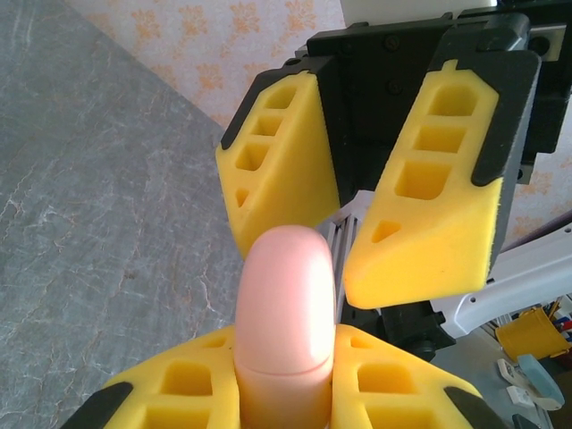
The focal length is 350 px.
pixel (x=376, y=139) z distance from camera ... 147 mm
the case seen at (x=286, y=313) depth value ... 64 mm
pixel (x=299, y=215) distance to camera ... 122 mm
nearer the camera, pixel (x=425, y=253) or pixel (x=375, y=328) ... Pixel (x=425, y=253)
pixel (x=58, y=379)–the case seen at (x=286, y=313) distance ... 298 mm
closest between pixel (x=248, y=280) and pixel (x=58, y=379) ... Pixel (x=248, y=280)
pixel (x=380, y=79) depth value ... 129 mm
